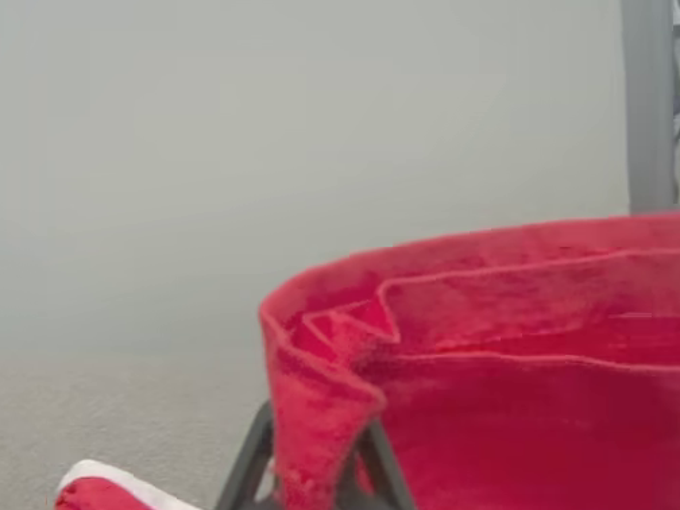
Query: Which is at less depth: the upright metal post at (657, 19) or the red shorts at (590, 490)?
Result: the red shorts
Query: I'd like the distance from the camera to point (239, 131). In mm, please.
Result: around 637 millimetres
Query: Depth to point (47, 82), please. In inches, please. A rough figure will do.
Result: around 26 inches
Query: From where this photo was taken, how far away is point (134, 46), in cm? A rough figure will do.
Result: around 63 centimetres
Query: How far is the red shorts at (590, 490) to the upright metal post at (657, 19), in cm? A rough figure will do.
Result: around 47 centimetres
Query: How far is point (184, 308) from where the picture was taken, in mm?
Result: around 750 millimetres
